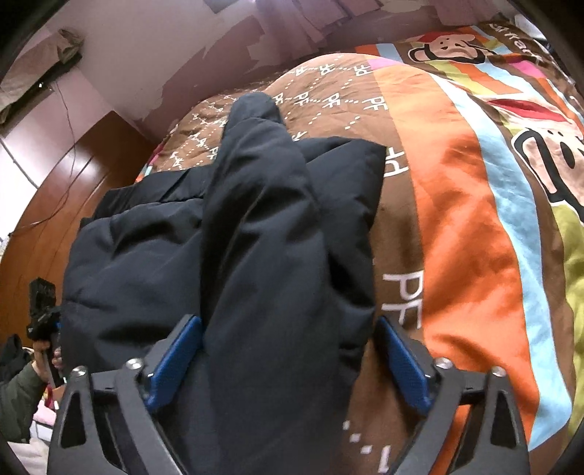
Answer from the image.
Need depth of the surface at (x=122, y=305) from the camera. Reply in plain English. 10.4 centimeters, roughly.
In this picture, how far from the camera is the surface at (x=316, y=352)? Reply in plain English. Estimated at 7.7 centimeters.
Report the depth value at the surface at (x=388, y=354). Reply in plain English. Depth: 8.4 centimeters.
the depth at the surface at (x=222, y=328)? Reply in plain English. Looks like 8.5 centimeters.
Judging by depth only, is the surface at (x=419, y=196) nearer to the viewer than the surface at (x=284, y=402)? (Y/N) N
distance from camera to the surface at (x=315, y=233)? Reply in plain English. Approximately 9.3 centimeters.
